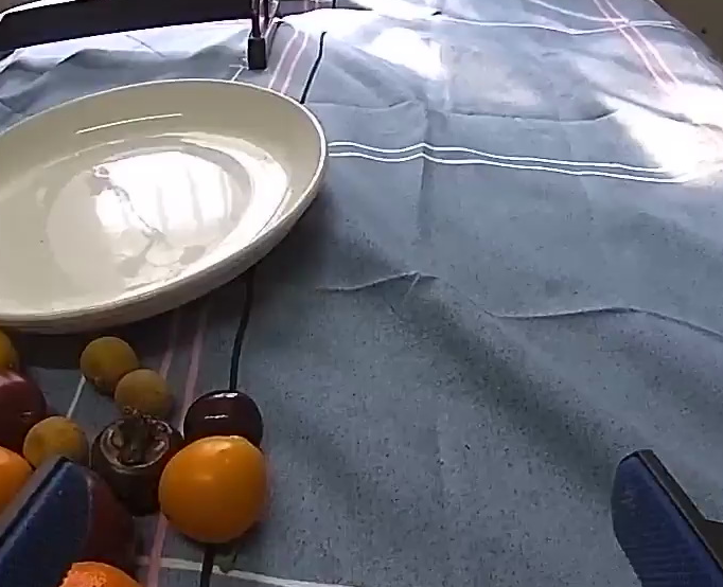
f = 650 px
Operator: Determine the distance from pixel (473, 216) to pixel (600, 175). (Unit: centimetres) Answer in a sentence.
Robot: The distance from pixel (473, 216) to pixel (600, 175) is 10.1 cm.
Operator: From where this photo was taken, how far away is pixel (107, 464) (centimetres)? Answer in a sentence.
Robot: From the viewpoint of this photo, pixel (107, 464) is 21.7 cm away.
Operator: Distance from camera: which is greater, pixel (473, 216) or pixel (49, 296)? Answer in a sentence.
Robot: Seen from the camera, of pixel (473, 216) and pixel (49, 296) the further one is pixel (473, 216).
Operator: Depth estimate for pixel (69, 22), please. (Unit: centimetres) Answer in a sentence.
Robot: The picture puts pixel (69, 22) at a depth of 59.5 cm.
Operator: Pixel (165, 16) to pixel (49, 296), how far (centimetres)? Answer in a sentence.
Robot: The distance from pixel (165, 16) to pixel (49, 296) is 40.5 cm.
Operator: Estimate how far from the lens pixel (600, 175) is. (Unit: centimetres) Answer in a sentence.
Robot: Pixel (600, 175) has a depth from the camera of 39.6 cm.
